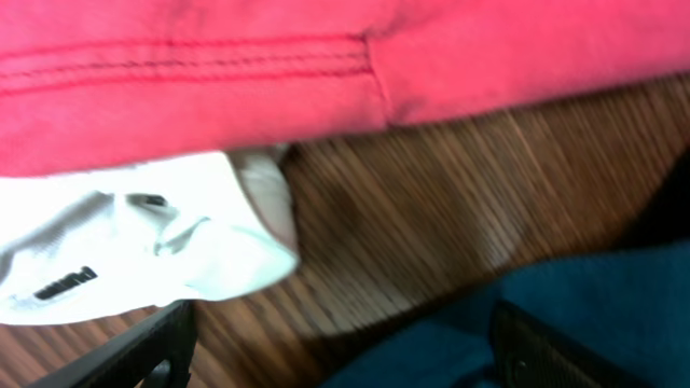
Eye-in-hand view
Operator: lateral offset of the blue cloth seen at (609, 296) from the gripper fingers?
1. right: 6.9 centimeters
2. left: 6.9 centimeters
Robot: 1
